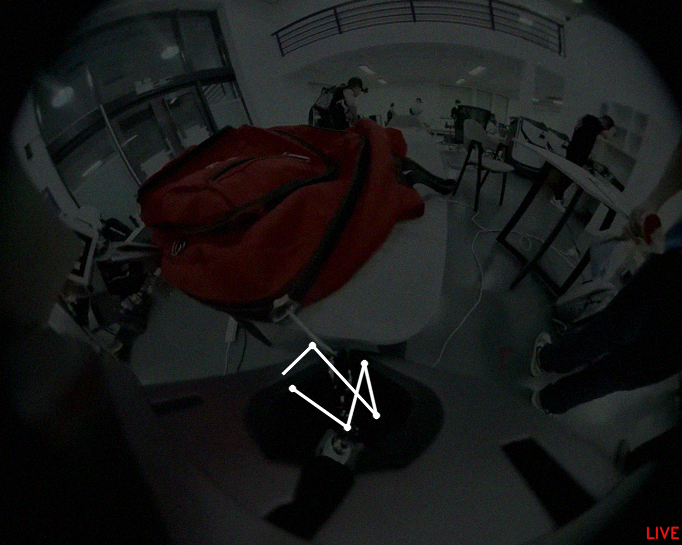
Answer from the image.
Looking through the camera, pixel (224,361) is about 81.1 cm away.
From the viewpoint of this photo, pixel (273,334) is 87.5 cm away.
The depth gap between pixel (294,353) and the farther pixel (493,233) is 28.6 cm.
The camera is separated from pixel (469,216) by 124.8 cm.
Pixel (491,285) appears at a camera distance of 82.2 cm.
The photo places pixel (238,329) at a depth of 93.9 cm.
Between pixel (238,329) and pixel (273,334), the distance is 30.7 cm.
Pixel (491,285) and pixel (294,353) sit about 125.7 cm from each other.
